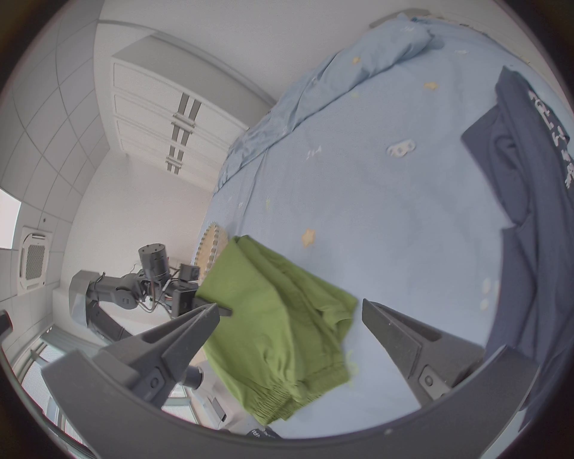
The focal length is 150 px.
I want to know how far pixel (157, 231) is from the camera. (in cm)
219.7
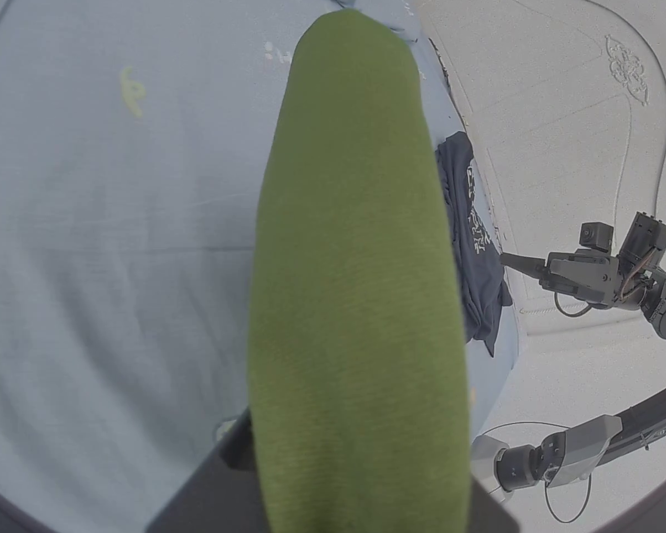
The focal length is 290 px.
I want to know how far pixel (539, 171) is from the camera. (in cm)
71.1
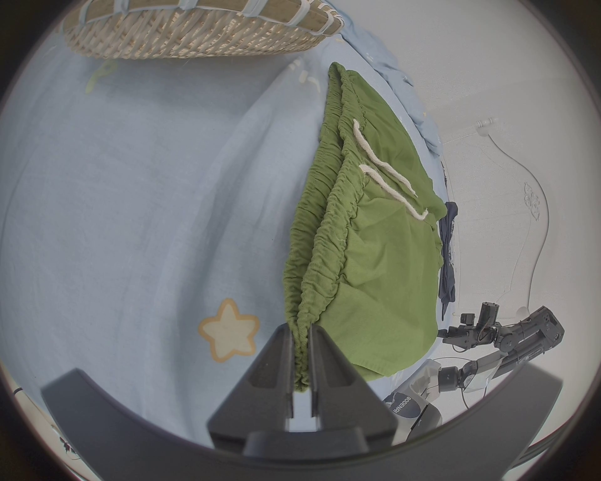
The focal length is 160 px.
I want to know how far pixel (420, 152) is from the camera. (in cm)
45.4
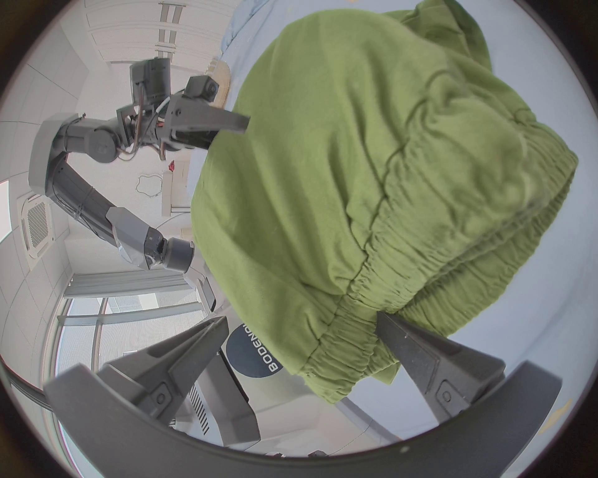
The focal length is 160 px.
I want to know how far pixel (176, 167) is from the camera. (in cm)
234.9
